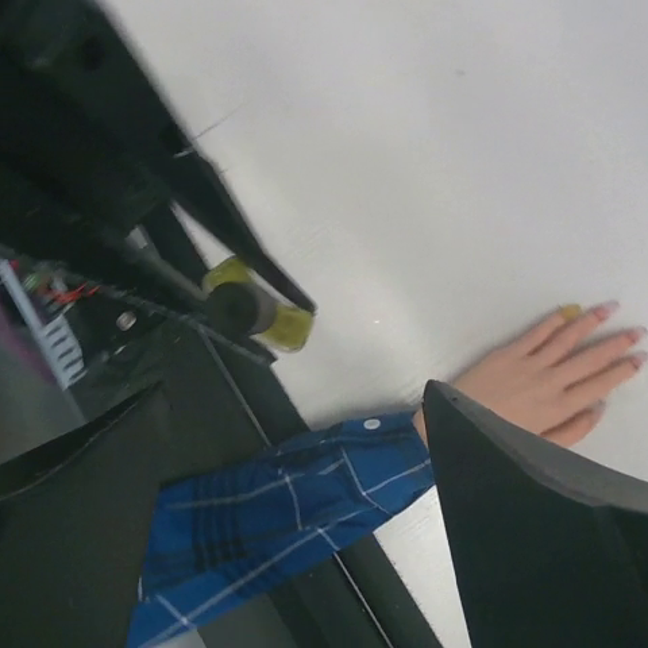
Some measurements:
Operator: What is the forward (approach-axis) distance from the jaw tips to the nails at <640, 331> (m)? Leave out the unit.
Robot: 0.179
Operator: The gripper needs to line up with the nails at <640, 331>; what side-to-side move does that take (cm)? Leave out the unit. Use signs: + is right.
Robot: +26.8
